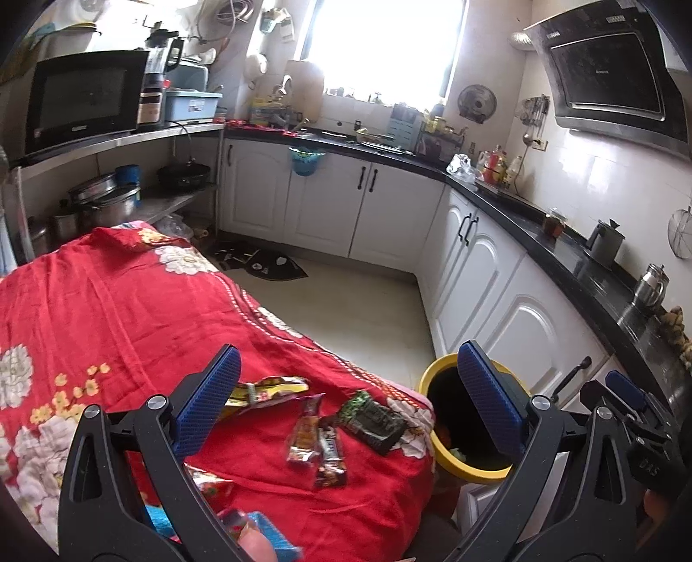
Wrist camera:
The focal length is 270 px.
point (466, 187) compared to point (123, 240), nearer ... Point (123, 240)
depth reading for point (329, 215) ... 1.46 m
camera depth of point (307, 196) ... 1.40 m
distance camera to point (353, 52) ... 1.42 m
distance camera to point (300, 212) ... 1.46 m
